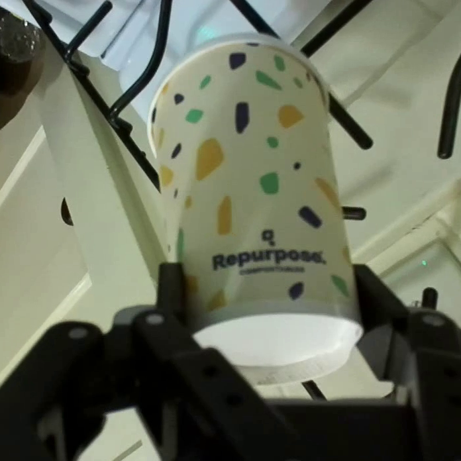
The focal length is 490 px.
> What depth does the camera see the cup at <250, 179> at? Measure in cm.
~15.5 cm
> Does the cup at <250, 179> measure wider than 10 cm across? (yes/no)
no
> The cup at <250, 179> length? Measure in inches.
~5.0 in
